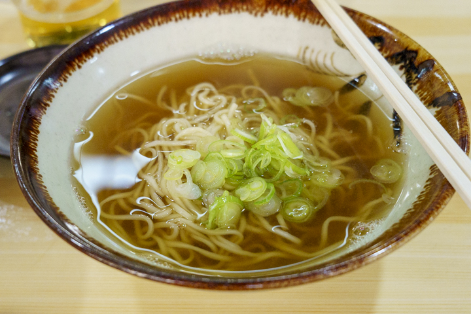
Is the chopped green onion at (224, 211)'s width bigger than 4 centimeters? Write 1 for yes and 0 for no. 0
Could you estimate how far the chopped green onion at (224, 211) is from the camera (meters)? Roughly 0.206 meters.
